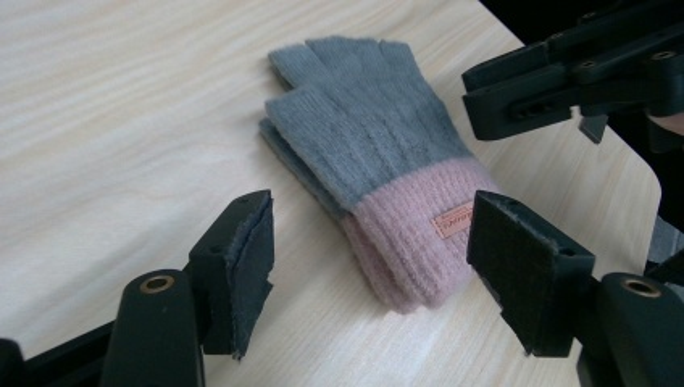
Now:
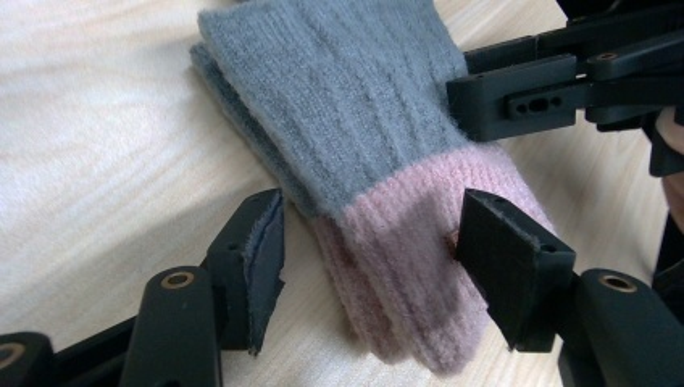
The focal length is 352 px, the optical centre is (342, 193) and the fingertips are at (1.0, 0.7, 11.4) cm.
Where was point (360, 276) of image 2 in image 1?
[372, 247]
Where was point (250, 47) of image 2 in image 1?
[295, 116]
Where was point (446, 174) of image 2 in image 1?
[429, 180]
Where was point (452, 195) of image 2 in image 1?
[436, 192]
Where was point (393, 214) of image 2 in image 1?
[388, 204]
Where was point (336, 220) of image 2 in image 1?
[353, 212]
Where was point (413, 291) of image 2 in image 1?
[404, 250]
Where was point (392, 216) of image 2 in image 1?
[387, 206]
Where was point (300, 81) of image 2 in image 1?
[325, 132]
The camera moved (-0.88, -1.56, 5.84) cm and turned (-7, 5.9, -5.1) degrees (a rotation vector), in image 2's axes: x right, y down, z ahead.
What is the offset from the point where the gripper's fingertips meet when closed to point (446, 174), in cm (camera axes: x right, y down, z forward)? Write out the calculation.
Same point in image 1: (429, 180)
Lens distortion: small
Corrected for the turn = (429, 180) rotated by (7, -5.9, 5.1) degrees = (395, 143)
Disparity in x = 395 - 446 = -51 px
Pixels from centre = 395 - 342 = 53 px
Depth = (focal length · move right - pixels from centre · move ahead) / disparity = (352 · (-0.88) - 53 · 5.84) / (-51) = (-309.76 - 309.52) / (-51) = -619.28 / (-51) = 12.1 cm
Right of the camera = (x - centre x) · depth / focal length = (446 - 342) · 12.1 / 352 = 3.6 cm
Down from the camera = (y - centre y) · depth / focal length = (174 - 193) · 12.1 / 352 = -0.7 cm
Offset = (right, down, depth) - fingertips = (3.6, -0.7, 12.1) - (1.0, 0.7, 11.4) = (2.6, -1.4, 0.7) cm
Between the fingers? maybe
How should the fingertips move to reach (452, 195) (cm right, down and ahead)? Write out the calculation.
Same point in image 1: (436, 192)
Lens distortion: small
Corrected for the turn = (436, 192) rotated by (7, -5.9, 5.1) degrees = (400, 156)
Disparity in x = 400 - 452 = -52 px
Pixels from centre = 400 - 342 = 58 px
Depth = (focal length · move right - pixels from centre · move ahead) / disparity = (352 · (-0.88) - 58 · 5.84) / (-52) = (-309.76 - 338.72) / (-52) = -648.48 / (-52) = 12.5 cm
Right of the camera = (x - centre x) · depth / focal length = (452 - 342) · 12.5 / 352 = 3.9 cm
Down from the camera = (y - centre y) · depth / focal length = (195 - 193) · 12.5 / 352 = 0.1 cm
Offset = (right, down, depth) - fingertips = (3.9, 0.1, 12.5) - (1.0, 0.7, 11.4) = (2.9, -0.6, 1.1) cm
Between the fingers? maybe
